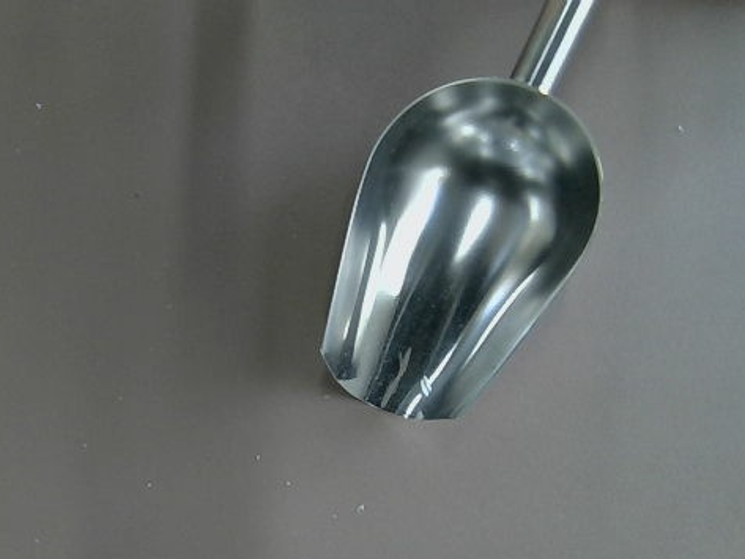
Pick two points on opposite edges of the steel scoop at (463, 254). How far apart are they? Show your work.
Actual span ≈ 15.6 cm
Endpoints: (418, 419), (517, 60)
Span in the image = √((517 − 418)² + (419 − 60)²) = 372 px
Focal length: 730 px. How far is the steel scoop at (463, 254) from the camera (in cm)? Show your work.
Distance = focal length × actual span / span in the image = 730 × 15.6 / 372 = 30.6 cm
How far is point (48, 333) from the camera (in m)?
0.35
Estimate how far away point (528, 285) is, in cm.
30.8
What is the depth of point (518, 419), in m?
0.34
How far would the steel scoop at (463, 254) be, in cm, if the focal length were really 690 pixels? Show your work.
Distance = focal length × actual span / span in the image = 690 × 15.6 / 372 = 28.9 cm
